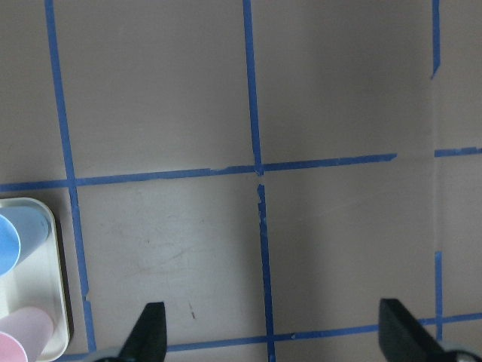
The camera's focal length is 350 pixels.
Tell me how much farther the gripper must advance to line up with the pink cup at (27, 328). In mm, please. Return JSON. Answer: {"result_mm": 230}
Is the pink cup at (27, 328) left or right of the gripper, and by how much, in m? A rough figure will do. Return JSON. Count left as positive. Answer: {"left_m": 0.27}
